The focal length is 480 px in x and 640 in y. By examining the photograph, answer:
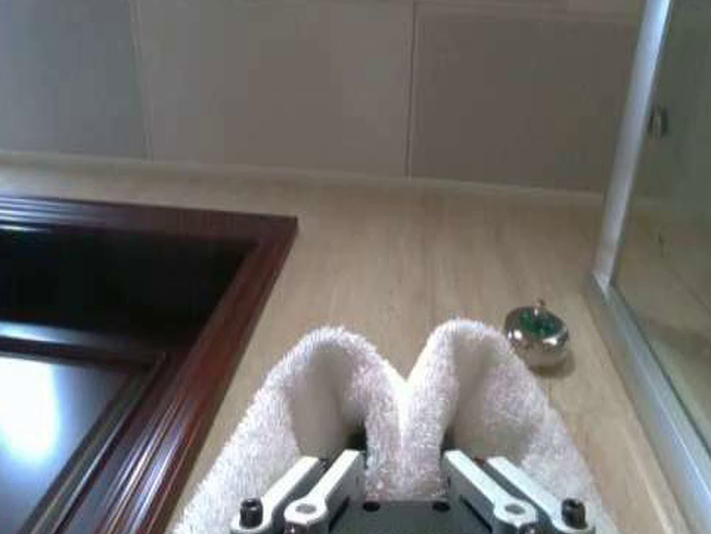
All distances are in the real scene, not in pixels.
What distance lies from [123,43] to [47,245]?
386 millimetres

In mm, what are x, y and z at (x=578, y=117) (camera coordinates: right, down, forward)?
(469, -235, 993)

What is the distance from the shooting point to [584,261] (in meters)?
0.846

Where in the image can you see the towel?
[396, 385]

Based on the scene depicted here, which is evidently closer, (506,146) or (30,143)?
(506,146)

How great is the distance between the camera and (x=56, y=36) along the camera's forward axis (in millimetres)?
1105

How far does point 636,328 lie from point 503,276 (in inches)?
8.78

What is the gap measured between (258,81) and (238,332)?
54.8 centimetres

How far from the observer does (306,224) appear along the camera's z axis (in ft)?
3.137

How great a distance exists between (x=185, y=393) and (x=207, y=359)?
57 millimetres

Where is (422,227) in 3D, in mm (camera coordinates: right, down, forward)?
(135, -58, 951)

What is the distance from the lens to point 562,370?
62.6 cm

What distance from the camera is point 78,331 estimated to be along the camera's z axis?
0.889m

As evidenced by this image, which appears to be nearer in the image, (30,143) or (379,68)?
(379,68)

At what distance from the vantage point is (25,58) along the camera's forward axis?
113.1cm

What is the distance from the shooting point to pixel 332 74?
1.046 m

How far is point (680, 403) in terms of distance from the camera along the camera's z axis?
52.0cm

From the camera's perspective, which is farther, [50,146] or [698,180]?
[50,146]
